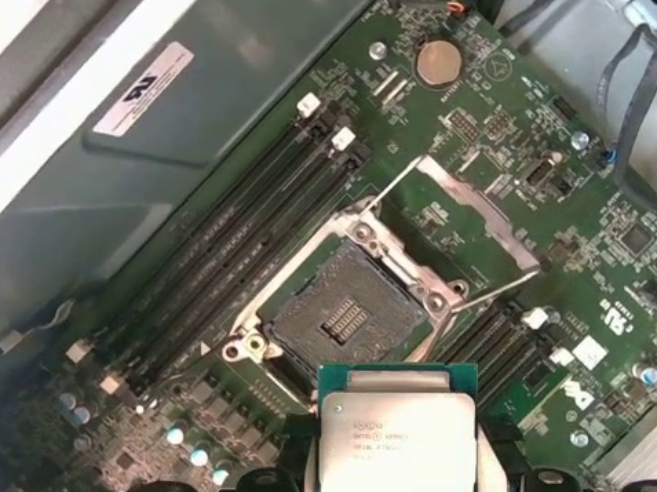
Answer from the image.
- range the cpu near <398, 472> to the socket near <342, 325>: 11 cm
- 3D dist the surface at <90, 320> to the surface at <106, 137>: 14 cm
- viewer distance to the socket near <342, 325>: 25 cm
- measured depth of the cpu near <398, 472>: 15 cm
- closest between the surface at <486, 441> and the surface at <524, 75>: The surface at <486, 441>
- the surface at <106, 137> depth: 15 cm
